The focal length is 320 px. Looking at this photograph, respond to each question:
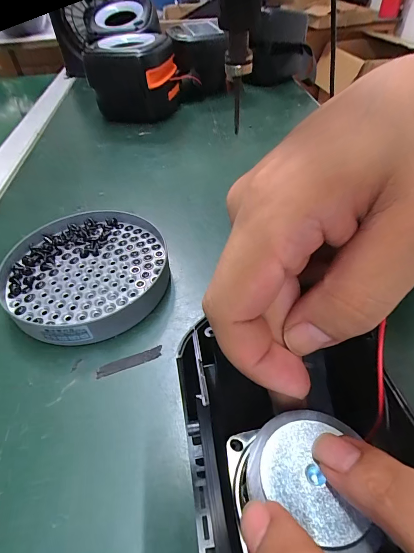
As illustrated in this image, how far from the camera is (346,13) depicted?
1.866m

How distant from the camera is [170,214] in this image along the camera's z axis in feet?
0.975

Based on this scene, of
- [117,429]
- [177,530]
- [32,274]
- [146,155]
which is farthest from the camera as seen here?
[146,155]

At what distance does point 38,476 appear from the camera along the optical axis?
151 mm

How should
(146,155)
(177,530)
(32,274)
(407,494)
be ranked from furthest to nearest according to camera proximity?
(146,155) → (32,274) → (177,530) → (407,494)

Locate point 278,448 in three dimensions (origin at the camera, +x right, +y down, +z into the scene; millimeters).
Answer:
(25, 59, 111)

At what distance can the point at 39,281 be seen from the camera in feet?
0.737

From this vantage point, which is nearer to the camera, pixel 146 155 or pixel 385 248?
pixel 385 248

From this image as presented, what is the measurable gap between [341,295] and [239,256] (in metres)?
0.036

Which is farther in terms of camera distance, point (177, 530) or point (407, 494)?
point (177, 530)

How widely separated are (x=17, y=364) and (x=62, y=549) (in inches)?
3.96

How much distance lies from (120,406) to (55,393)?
39 mm

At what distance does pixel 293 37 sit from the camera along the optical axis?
1.626ft

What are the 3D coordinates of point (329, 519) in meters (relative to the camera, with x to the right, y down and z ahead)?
(0.037, 0.073, 0.096)

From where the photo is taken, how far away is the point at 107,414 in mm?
171

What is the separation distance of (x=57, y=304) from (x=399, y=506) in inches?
7.89

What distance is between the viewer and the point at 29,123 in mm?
697

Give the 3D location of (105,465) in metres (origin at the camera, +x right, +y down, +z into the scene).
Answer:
(-0.049, 0.090, 0.153)

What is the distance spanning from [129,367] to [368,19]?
2.497 meters

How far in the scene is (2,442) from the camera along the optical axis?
162mm

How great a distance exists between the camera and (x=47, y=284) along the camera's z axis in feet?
0.731

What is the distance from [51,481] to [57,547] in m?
0.026

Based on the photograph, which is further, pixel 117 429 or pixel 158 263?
pixel 158 263
